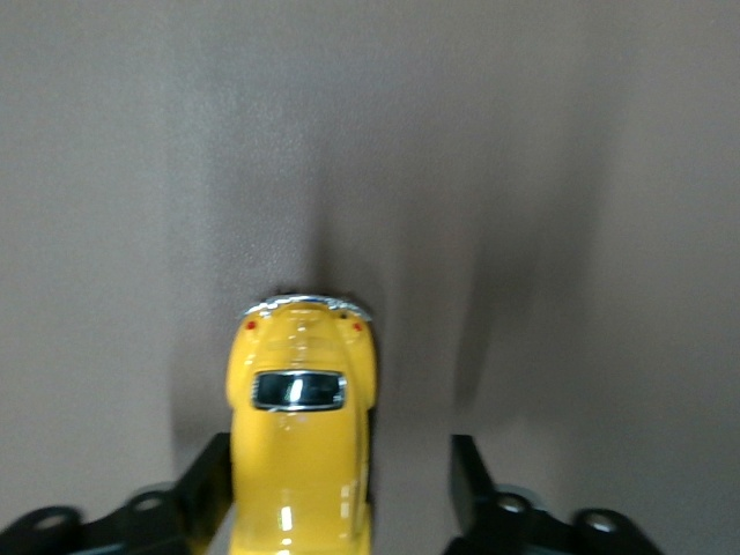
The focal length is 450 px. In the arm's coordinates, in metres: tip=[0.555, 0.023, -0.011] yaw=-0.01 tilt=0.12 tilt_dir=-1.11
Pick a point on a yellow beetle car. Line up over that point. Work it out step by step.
Yellow beetle car: pixel (301, 445)
Spot straight below the gripper: (345, 451)
Gap right in the image ~ -0.011 m
Gap up in the image ~ 0.027 m
Image right, in the arm's axes = (cos(yaw), sin(yaw)) = (cos(-0.01), sin(-0.01)) = (1.000, -0.010)
Image up, in the arm's axes = (-sin(yaw), cos(yaw)) = (0.010, 1.000)
Move = gap right * image right + gap up * image up = -0.011 * (1.000, -0.010) + 0.027 * (0.010, 1.000) = (-0.011, 0.027) m
New position = tip + move = (0.555, 0.023) + (-0.011, 0.027) = (0.544, 0.050) m
Length of the move = sqrt((-0.011)**2 + 0.027**2) = 0.029 m
Lined up already (within 0.02 m)? 0.029 >= 0.02, so no
